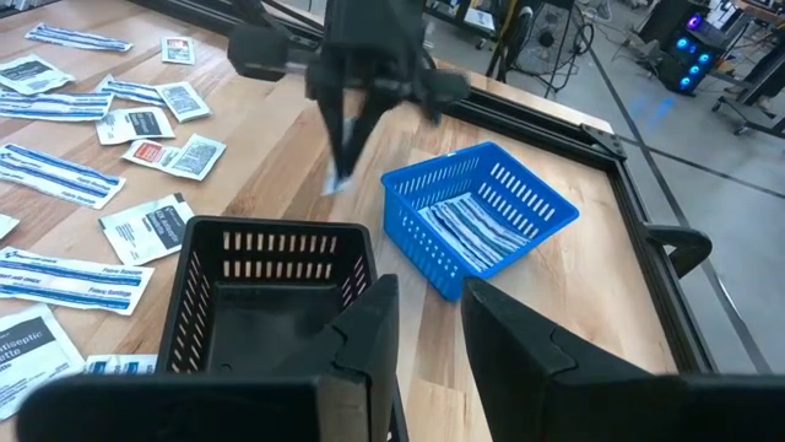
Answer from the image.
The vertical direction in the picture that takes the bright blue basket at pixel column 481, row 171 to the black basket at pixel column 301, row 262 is down.
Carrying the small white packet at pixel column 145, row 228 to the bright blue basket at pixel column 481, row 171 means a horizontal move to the right in the frame.
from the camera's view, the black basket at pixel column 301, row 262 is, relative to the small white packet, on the right.
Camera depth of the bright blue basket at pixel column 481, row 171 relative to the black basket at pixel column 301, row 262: farther.
